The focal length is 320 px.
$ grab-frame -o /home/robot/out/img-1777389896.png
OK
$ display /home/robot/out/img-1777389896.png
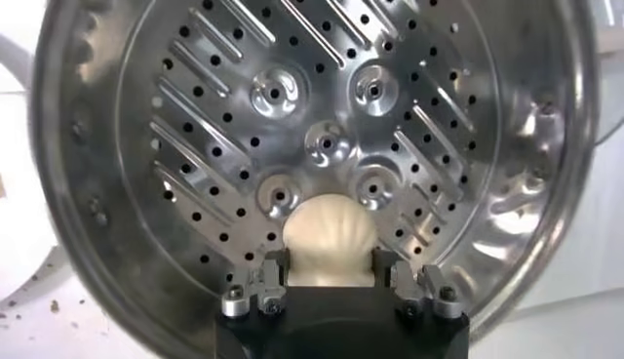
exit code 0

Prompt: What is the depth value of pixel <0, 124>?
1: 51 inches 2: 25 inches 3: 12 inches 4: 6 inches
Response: 3

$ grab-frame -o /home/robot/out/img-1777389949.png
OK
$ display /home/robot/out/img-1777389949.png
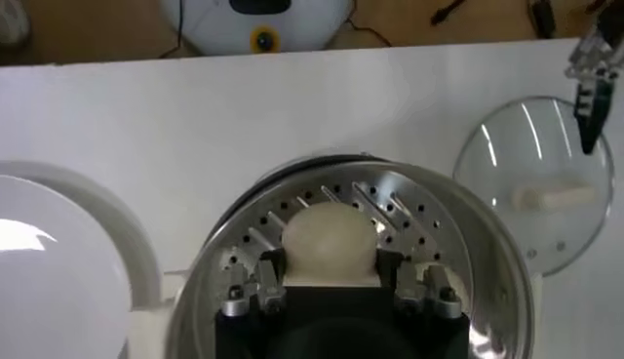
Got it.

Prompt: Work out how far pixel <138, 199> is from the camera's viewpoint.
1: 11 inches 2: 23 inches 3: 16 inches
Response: 3

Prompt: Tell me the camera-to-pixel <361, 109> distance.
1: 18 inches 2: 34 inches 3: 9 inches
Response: 1

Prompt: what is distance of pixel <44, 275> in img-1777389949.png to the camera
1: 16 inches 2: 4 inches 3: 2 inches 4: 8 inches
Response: 1

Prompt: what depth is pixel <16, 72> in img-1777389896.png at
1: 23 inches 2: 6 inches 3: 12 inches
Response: 3

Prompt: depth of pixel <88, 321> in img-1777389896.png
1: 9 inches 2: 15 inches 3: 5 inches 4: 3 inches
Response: 2

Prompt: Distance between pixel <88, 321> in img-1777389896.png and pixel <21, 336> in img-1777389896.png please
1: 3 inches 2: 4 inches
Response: 1

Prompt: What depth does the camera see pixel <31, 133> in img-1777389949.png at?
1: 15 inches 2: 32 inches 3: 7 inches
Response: 1

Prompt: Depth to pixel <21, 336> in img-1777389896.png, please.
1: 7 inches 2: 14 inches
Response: 2

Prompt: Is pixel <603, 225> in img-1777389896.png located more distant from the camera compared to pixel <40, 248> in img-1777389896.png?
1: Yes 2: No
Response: 1

